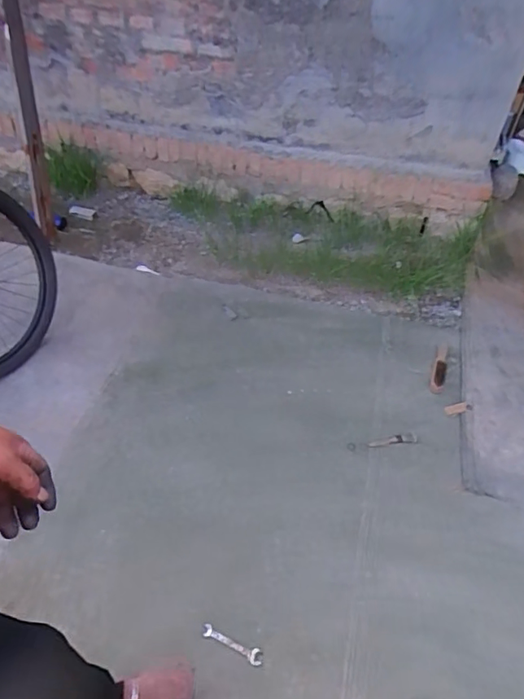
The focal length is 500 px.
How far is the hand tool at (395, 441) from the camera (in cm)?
150.6
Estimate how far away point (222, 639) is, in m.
1.153
